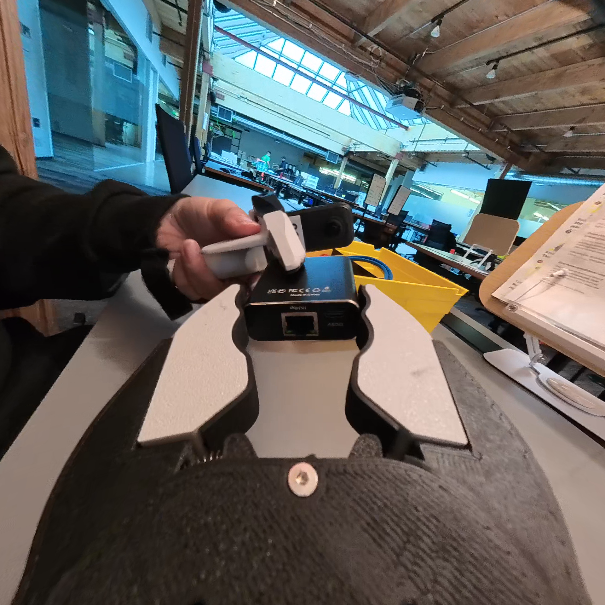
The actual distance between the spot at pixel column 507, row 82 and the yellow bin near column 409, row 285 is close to 638.3 cm.
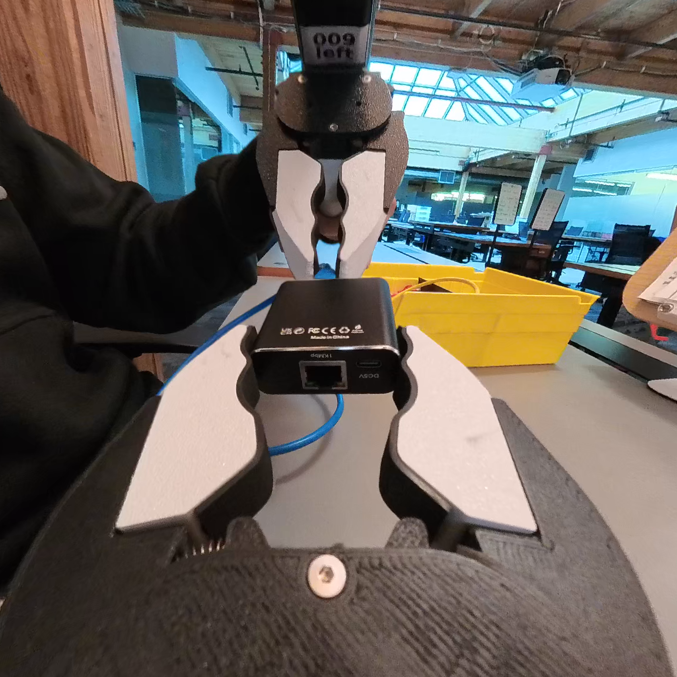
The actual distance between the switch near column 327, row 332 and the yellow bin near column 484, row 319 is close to 33.3 cm.
